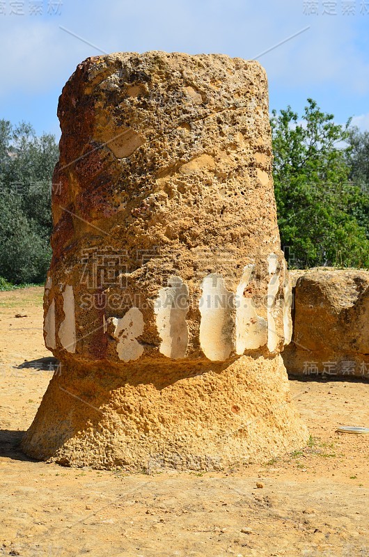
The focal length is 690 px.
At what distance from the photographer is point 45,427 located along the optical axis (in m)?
4.05

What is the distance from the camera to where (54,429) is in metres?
3.97

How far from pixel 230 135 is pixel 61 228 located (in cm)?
113

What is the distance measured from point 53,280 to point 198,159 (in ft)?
3.62

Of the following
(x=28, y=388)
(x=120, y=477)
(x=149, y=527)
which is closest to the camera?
(x=149, y=527)

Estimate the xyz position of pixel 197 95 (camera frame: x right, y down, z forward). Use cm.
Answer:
(7, -101, 382)

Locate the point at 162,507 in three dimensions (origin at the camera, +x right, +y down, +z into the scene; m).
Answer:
(-0.10, 1.01, 3.05)

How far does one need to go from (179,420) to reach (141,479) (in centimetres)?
38

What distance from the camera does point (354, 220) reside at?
16.6 meters

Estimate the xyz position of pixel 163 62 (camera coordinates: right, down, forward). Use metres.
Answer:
(-0.11, -1.18, 3.80)

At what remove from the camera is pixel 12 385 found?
6793 mm

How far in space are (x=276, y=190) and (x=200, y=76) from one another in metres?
12.6

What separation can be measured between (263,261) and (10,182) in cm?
1869

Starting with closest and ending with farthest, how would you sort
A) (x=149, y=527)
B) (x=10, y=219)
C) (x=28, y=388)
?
1. (x=149, y=527)
2. (x=28, y=388)
3. (x=10, y=219)

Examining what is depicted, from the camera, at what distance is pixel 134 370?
3.78 m

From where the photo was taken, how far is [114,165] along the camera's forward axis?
3836 millimetres

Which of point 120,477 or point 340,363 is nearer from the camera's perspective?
point 120,477

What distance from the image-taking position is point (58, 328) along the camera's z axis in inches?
157

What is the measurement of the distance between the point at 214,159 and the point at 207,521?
194 cm

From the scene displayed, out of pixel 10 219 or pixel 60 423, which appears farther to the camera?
pixel 10 219

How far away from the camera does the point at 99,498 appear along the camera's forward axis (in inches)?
124

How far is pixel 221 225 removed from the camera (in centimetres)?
385

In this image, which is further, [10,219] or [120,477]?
[10,219]
